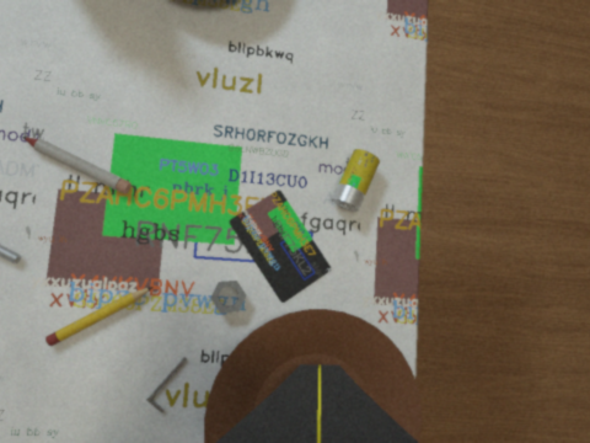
[INFO] direct distance the card at (280,245)–the nut at (236,304): 6.4 centimeters
[INFO] estimated 3D distance, the hex key at (162,384) to the plate at (312,346): 12.5 centimeters
[INFO] the battery at (355,180)–the pen at (95,316) distance: 23.9 centimeters
[INFO] distance between the point at (547,358) and the point at (337,167): 112.5 centimeters
[INFO] estimated depth of the plate at (312,346): 42.6 centimeters
[INFO] viewer distance to the hex key at (162,384): 41.0 centimeters
